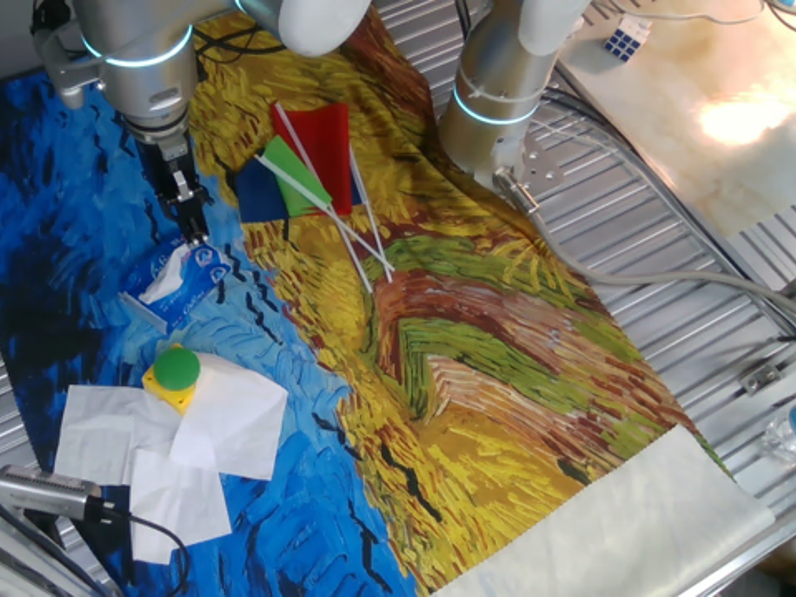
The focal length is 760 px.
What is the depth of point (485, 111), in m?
1.073
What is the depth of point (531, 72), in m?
0.999
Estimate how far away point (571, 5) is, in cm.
90.9
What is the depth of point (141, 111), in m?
0.739
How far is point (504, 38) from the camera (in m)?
0.964
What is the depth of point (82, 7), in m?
0.640
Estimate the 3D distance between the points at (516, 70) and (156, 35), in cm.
52.9
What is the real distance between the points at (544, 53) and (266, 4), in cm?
48.9
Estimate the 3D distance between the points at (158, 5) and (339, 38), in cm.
15.5
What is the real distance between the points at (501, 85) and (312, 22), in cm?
48.0
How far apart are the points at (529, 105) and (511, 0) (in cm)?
19.0
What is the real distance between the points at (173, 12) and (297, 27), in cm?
11.5
